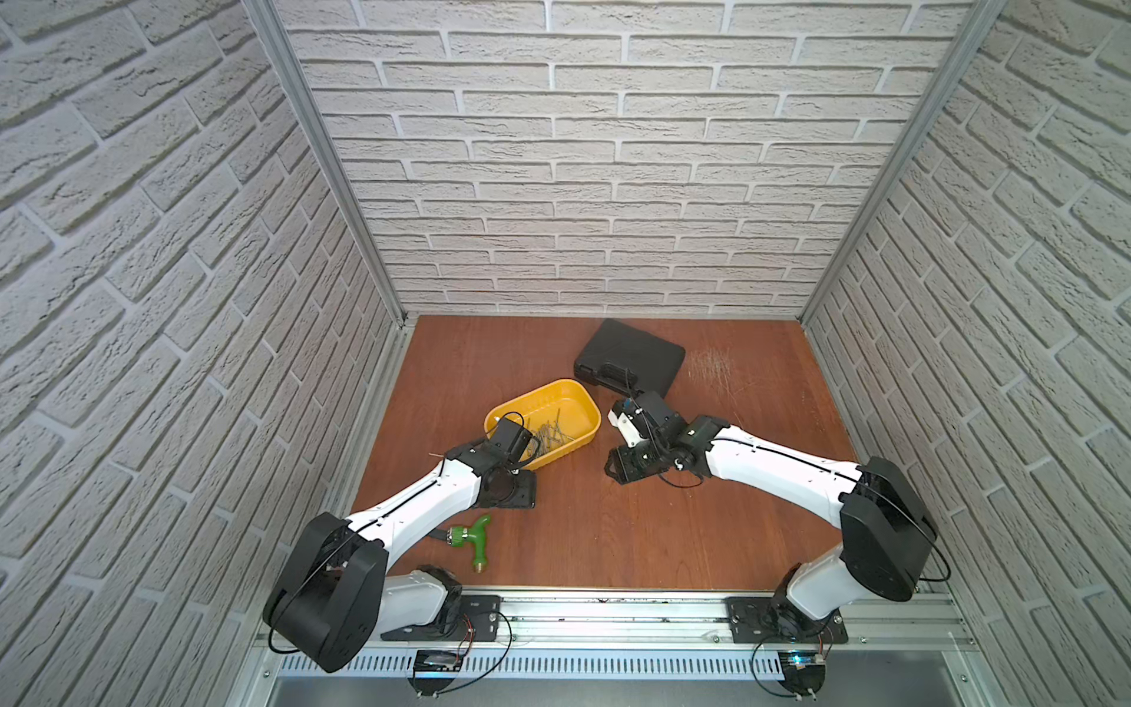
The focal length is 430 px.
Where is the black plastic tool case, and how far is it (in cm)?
(625, 358), 107.6 cm
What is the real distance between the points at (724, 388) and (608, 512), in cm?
44.0
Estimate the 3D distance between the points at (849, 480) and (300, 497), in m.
0.940
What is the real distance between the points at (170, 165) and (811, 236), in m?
1.223
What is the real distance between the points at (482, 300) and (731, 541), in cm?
87.6
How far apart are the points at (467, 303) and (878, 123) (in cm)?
105.3
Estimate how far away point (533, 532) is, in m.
0.854
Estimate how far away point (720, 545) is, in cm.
84.1
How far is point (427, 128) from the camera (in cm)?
86.8
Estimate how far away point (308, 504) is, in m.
0.872
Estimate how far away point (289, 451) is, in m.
0.807
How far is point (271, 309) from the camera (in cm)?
75.0
